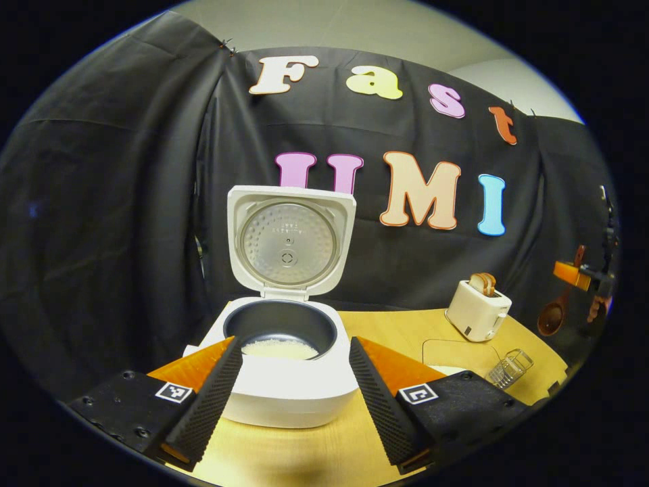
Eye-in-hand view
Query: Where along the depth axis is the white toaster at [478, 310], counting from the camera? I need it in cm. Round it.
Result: 48 cm
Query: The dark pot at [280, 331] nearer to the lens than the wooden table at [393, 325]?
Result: Yes
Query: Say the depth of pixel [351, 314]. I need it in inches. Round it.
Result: 28 in
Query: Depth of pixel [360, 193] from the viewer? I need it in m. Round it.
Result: 0.71 m
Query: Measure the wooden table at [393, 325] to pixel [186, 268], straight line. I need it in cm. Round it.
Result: 73 cm
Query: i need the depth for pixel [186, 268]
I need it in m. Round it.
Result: 0.62 m
